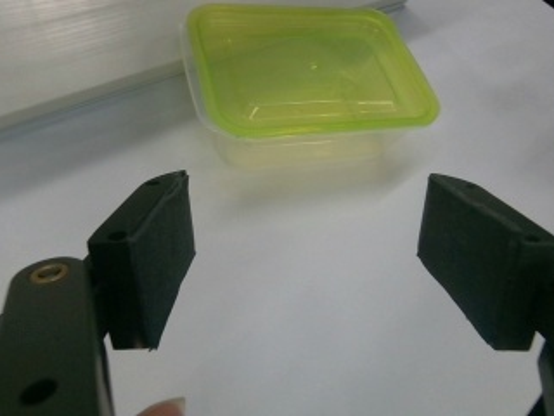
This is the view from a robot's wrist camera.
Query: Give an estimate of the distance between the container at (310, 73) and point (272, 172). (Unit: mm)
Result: The vector from the container at (310, 73) to point (272, 172) has a length of 68 millimetres.
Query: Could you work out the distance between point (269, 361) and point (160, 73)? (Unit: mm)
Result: The distance of point (269, 361) from point (160, 73) is about 198 millimetres.
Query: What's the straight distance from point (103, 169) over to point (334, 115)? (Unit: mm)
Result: Measured in 3D, the distance from point (103, 169) to point (334, 115) is 141 millimetres.
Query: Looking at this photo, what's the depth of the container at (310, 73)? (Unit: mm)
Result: The container at (310, 73) appears at a camera distance of 240 millimetres.
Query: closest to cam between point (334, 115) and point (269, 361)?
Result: Between point (334, 115) and point (269, 361), the one more in the foreground is point (269, 361).
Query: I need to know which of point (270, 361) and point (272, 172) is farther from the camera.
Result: Comparing point (272, 172) and point (270, 361), the more distant object is point (272, 172).
